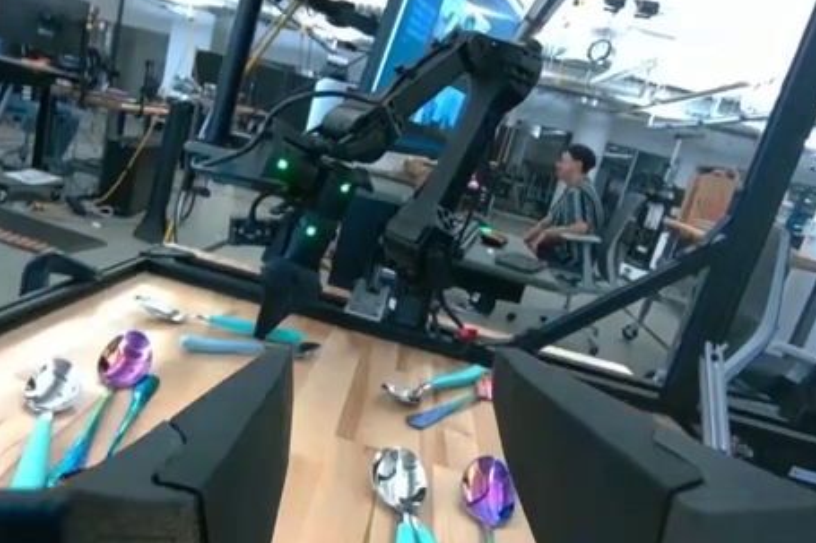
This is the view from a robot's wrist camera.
Moving straight along its axis, the tool tip reaches the level of the teal handle seen at (33, 470) after 0.195 m.
The horizontal and vertical correction to target the iridescent purple spoon seen at (486, 481) is 0.103 m right and 0.256 m down.
Centering the tool tip on the teal handle seen at (33, 470) calls for a sideways translation of 0.201 m left.
The sideways and vertical offset from the gripper's axis to the silver spoon seen at (399, 479) is 0.031 m right and 0.240 m down.
The approach depth from the fingertips to the silver spoon seen at (399, 479) is about 0.259 m.
